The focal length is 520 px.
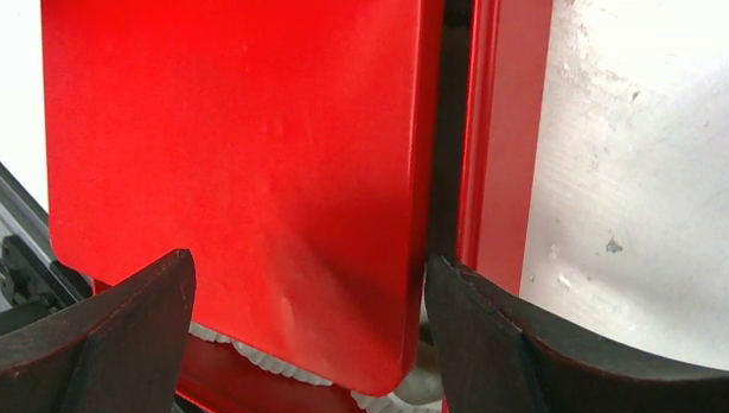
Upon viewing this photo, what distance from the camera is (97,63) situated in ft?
0.683

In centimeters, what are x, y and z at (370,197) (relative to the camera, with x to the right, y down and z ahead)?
(0.1, -0.3, 15.2)

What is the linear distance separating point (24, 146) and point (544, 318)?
44.2 cm

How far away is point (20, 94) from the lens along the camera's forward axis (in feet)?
1.268

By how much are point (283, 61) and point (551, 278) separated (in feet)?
0.418

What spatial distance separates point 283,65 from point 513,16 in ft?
0.224

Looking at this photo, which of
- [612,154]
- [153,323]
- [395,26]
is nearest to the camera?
[153,323]

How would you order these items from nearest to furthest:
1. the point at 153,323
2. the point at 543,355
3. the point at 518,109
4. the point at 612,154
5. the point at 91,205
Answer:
the point at 543,355 < the point at 153,323 < the point at 518,109 < the point at 612,154 < the point at 91,205

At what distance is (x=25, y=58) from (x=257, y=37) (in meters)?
0.316

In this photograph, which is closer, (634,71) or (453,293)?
(453,293)

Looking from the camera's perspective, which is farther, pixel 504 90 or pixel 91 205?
pixel 91 205

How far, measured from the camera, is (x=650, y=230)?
0.594ft

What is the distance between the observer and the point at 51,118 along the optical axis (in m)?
0.231

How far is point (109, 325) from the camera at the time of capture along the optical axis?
8.6cm

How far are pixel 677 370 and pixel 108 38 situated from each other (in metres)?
0.218

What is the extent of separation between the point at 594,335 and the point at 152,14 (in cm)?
18.1

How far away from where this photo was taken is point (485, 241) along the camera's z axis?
0.497 ft

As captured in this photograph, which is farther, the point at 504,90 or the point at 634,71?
the point at 634,71

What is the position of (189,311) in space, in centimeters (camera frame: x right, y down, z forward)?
(-4.8, 2.9, 13.8)

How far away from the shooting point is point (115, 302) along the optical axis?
0.098 m

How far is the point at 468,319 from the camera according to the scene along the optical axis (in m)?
0.111

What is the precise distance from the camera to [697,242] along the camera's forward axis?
0.175 meters

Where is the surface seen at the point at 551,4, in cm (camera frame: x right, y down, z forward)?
(6.3, -6.8, 17.8)
